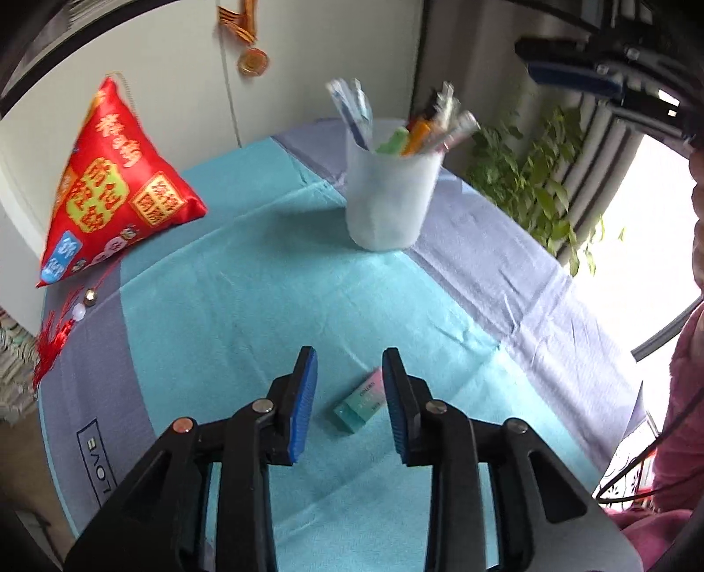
Input: So how far away from us is pixel (x=337, y=271) in this picture?
Output: 21.7 cm
Input: What's the camera depth reading for pixel (x=328, y=510)?
Output: 11.7 cm
Input: Report the point-to-point distance between pixel (x=552, y=322) and pixel (x=128, y=246).
Output: 44.3 cm
Input: Tell me how far into the scene pixel (x=363, y=277) sits, measured from the camera.
Output: 21.5 cm
